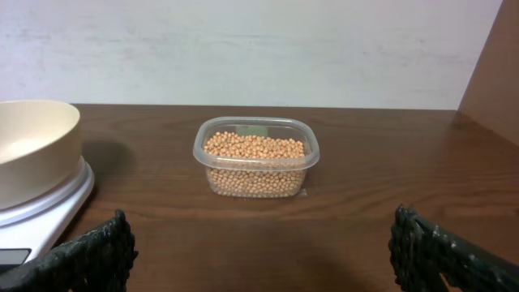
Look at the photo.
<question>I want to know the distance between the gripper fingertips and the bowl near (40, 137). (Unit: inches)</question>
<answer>15.2 in.</answer>
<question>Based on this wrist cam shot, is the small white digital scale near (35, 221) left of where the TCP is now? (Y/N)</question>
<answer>Y.</answer>
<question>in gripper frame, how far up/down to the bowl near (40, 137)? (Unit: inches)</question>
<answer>Down 2.6 in.</answer>
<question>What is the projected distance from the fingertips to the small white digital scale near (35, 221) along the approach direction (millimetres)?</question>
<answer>143 mm.</answer>
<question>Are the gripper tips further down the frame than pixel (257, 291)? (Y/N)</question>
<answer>N.</answer>
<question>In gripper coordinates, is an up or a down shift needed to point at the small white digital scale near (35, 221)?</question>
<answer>Down.</answer>
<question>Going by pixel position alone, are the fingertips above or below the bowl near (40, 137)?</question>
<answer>Below.</answer>
